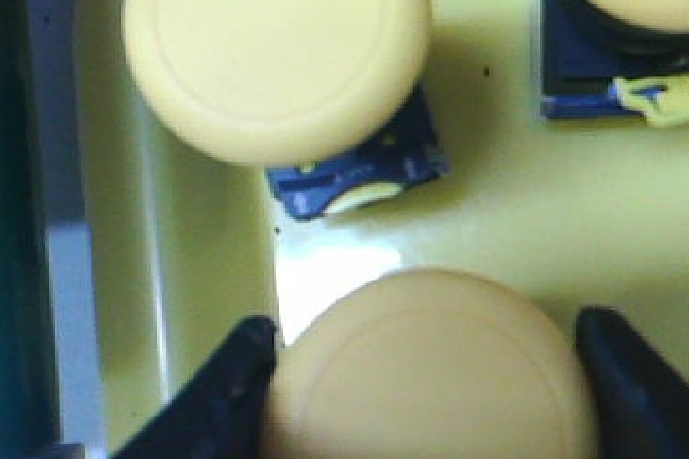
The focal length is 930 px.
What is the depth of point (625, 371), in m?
0.095
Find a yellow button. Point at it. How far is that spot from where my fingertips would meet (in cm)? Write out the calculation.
Where the fingertips would meet: pixel (446, 388), depth ≈ 11.7 cm
Yellow button: pixel (274, 12), depth ≈ 11.4 cm
Forward = object depth − fingertip depth = 11.4 − 11.7 = -0.3 cm
Right of the fingertips ≈ -2.1 cm
Down from the fingertips ≈ -4.7 cm
Straight-line distance = √(forward² + right² + down²) = √((-0.3)² + (-2.1)² + (-4.7)²) = 5.2 cm
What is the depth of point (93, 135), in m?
0.162
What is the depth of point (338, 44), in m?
0.113
